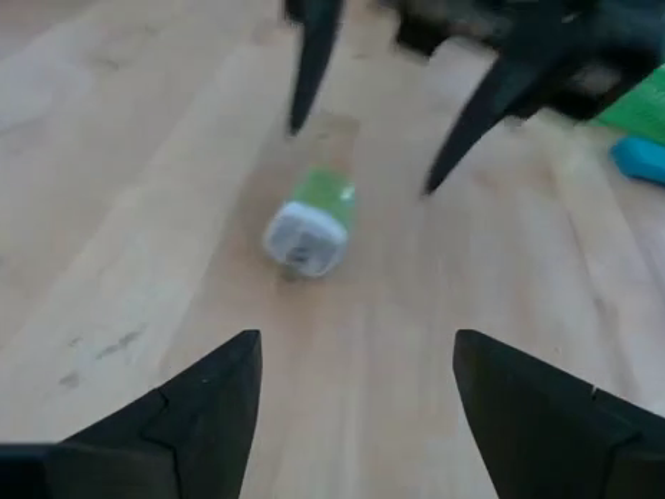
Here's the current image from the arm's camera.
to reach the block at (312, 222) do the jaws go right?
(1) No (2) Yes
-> 1
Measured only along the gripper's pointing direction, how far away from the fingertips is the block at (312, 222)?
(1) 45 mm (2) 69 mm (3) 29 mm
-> 2
